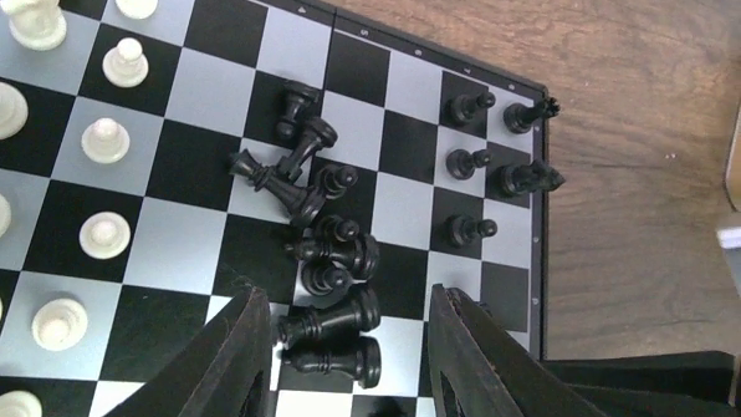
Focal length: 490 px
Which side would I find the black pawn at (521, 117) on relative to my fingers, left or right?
right
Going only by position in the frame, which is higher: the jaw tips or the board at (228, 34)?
the board at (228, 34)
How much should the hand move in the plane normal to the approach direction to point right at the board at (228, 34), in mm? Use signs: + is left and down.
53, -25
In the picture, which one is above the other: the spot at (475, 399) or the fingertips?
the fingertips
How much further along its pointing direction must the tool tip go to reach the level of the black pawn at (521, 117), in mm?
172
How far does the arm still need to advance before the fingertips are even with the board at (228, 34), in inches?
5.5
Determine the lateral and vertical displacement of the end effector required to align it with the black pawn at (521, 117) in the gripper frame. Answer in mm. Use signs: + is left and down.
-93, 27
